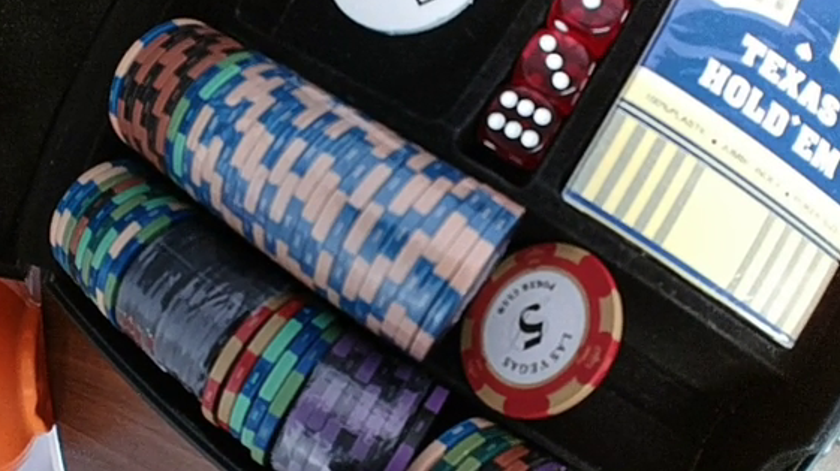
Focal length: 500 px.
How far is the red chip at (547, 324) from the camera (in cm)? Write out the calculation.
Actual span ≈ 3.9 cm
Edge pixels: (497, 409), (590, 254)
Span in pixels = √((590 - 497)² + (409 - 254)²) = 181 px
Depth = focal length × actual span / span in pixels = 500 × 3.9 / 181 = 10.8 cm
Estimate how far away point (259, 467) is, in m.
0.113
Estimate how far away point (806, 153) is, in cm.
9.1
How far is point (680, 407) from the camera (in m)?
0.116
